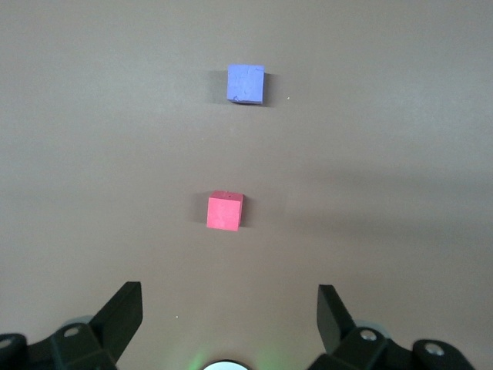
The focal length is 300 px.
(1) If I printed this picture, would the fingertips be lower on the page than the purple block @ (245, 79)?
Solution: Yes.
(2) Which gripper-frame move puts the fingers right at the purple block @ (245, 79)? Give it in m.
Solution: 0.004 m to the right, 0.217 m up, 0.362 m forward.
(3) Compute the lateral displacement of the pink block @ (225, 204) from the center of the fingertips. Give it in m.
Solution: 0.034 m to the left.
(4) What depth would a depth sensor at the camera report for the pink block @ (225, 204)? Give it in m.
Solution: 0.554 m.
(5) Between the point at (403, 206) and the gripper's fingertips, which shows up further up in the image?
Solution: The point at (403, 206).
